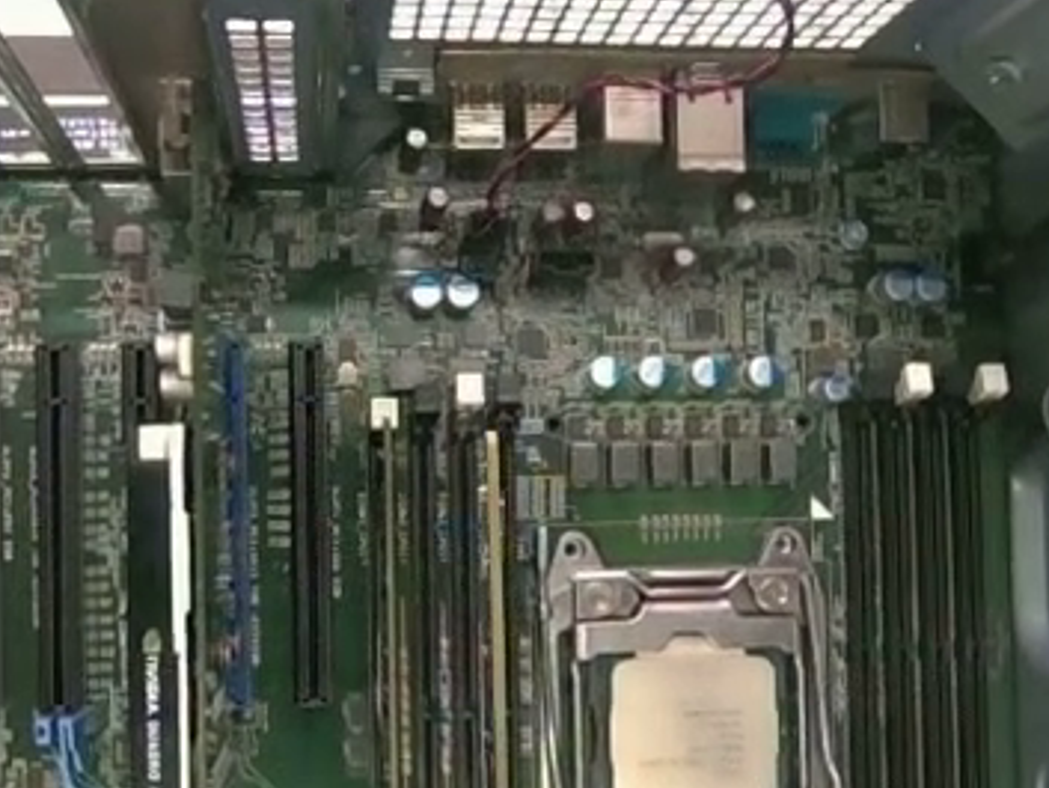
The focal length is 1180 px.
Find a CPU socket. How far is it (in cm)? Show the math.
Location: (687, 756)
Endpoints: (542, 724), (827, 724)
Apparent size = 827 - 542 = 285 px
Real size ≈ 7.5 cm
Distance from the camera = focal length · real size / apparent size = 1180 · 7.5 / 285 = 31.1 cm
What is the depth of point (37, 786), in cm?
28.8
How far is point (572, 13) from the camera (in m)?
0.251
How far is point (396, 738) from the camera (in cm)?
29.5
